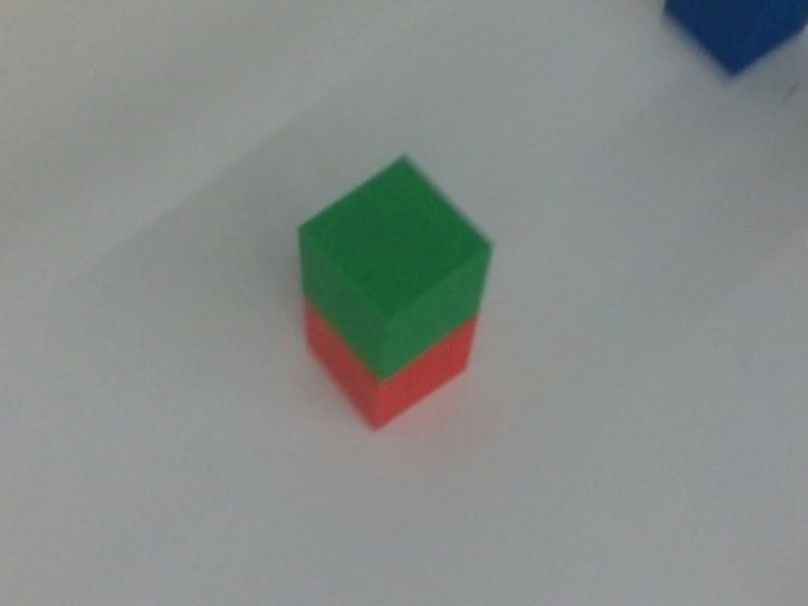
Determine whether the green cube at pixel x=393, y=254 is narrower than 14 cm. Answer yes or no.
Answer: yes
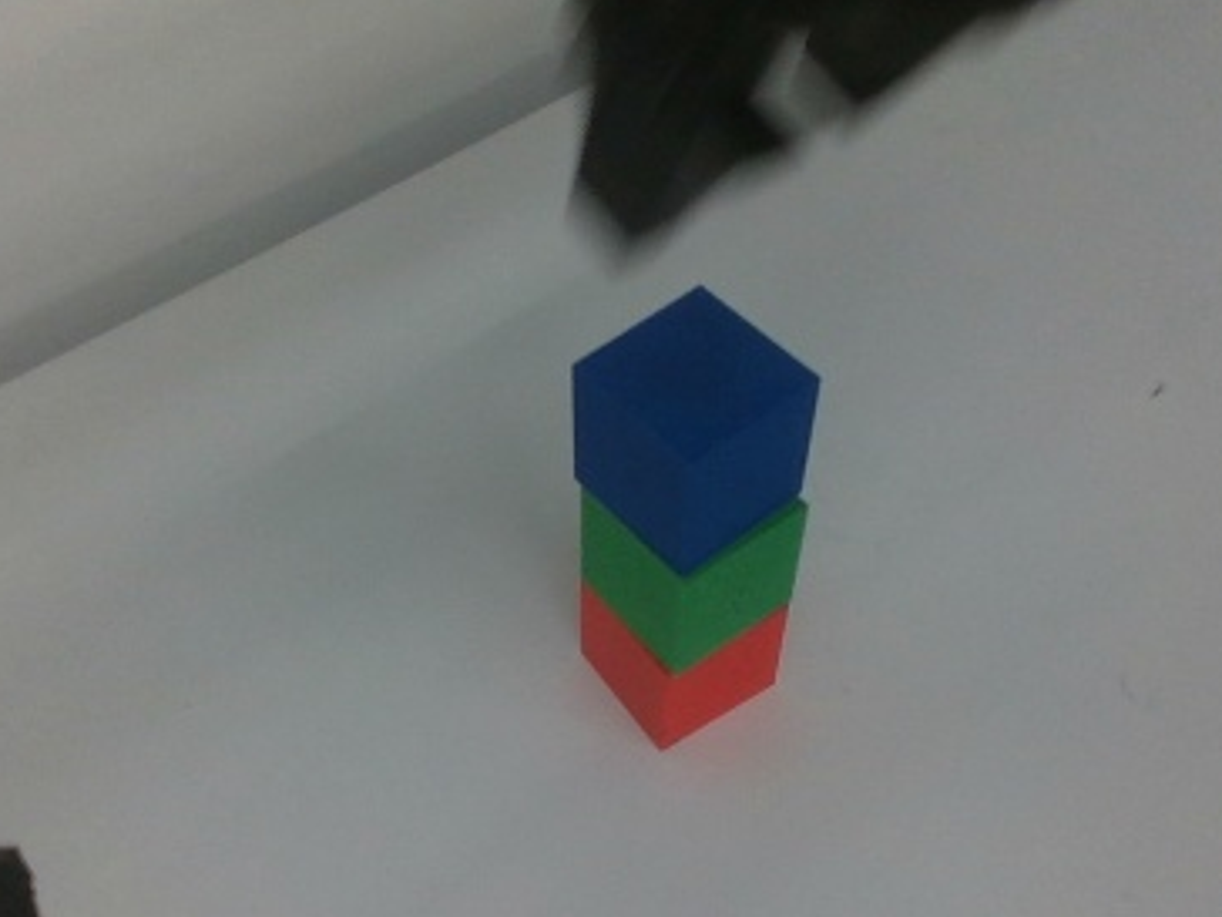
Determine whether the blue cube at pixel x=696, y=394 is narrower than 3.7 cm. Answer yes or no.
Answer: no
